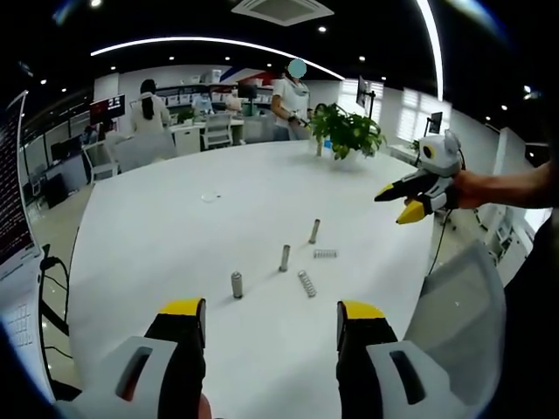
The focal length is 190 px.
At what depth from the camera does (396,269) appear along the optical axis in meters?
0.34

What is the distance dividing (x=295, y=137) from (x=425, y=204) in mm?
1515

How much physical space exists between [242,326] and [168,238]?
0.26 metres

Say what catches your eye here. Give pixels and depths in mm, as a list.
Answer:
- sprung pin [237, 285]: 252 mm
- potted plant [349, 131]: 733 mm

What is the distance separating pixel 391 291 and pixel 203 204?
0.52m

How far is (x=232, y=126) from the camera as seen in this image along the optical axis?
2969mm

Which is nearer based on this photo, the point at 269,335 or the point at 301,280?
the point at 269,335

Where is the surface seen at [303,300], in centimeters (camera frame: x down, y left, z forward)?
(13.6, -4.7, 27.8)

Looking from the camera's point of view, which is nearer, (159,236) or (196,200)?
(159,236)

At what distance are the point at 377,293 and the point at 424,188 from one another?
214 millimetres

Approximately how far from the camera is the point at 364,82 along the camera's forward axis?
160.4 centimetres

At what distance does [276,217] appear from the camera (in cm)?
47.7

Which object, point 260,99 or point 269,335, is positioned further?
point 260,99

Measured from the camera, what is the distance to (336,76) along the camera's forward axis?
463.8 centimetres

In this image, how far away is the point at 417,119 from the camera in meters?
3.55

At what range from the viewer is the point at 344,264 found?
0.35m

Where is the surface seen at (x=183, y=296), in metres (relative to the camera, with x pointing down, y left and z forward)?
(0.130, 0.151, 0.260)

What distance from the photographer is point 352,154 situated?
0.82m
